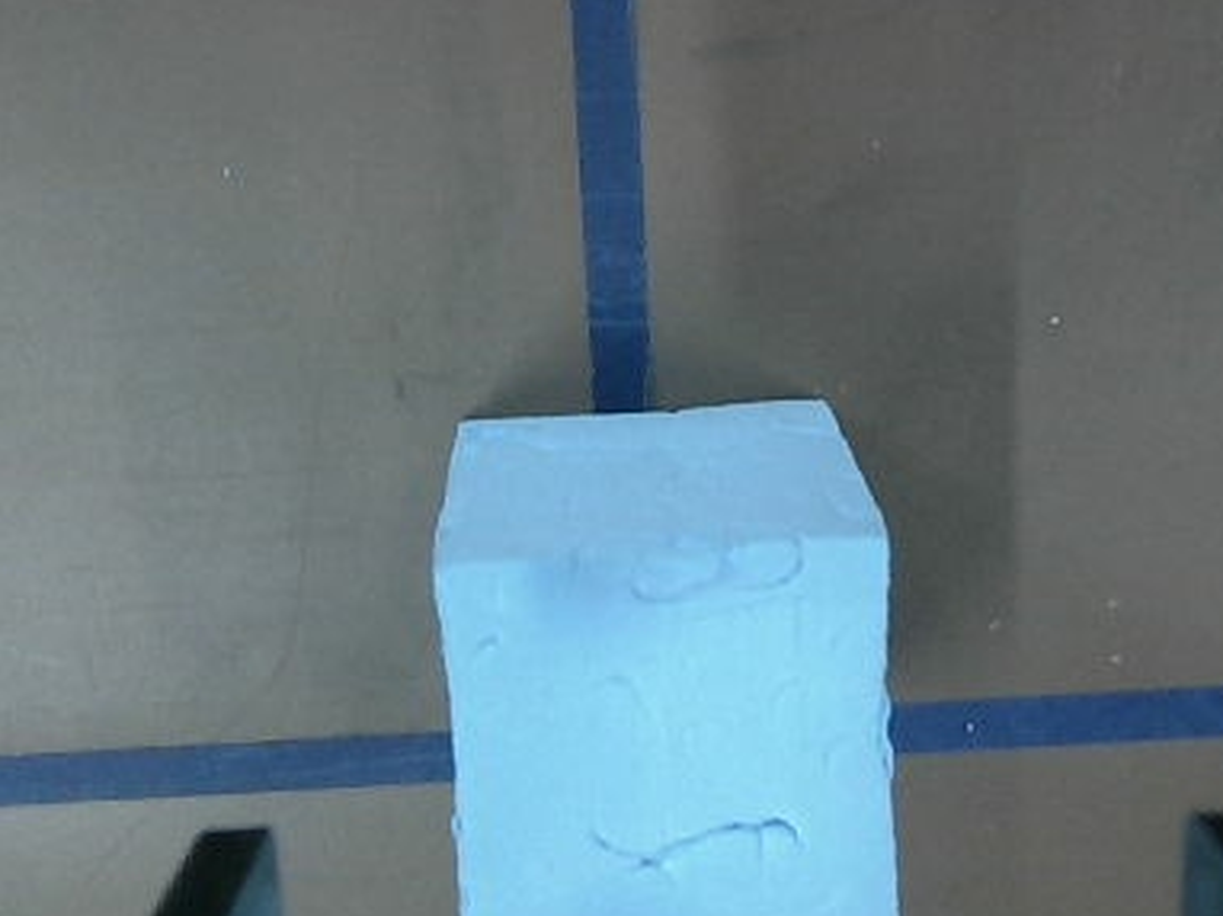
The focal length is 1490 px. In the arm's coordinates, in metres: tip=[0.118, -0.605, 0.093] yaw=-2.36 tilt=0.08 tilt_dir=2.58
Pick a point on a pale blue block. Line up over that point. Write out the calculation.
Pale blue block: pixel (657, 581)
Where the gripper would land: (698, 712)
Error right in the picture ≈ -0.005 m
Error up in the picture ≈ 0.019 m
Picture right, in the arm's axes = (cos(yaw), sin(yaw)) = (cos(-2.36), sin(-2.36)) = (-0.710, -0.704)
Picture up, in the arm's axes = (-sin(yaw), cos(yaw)) = (0.704, -0.710)
Move = error right × picture right + error up × picture up = -0.005 × (-0.710, -0.704) + 0.019 × (0.704, -0.710) = (0.017, -0.010) m
Goal = tip + move = (0.118, -0.605) + (0.017, -0.010) = (0.135, -0.615) m
Distance to move = √(0.017² + (-0.010)²) = 0.01972 m
Lined up already (within 0.02 m)? 0.01972 < 0.02, so yes
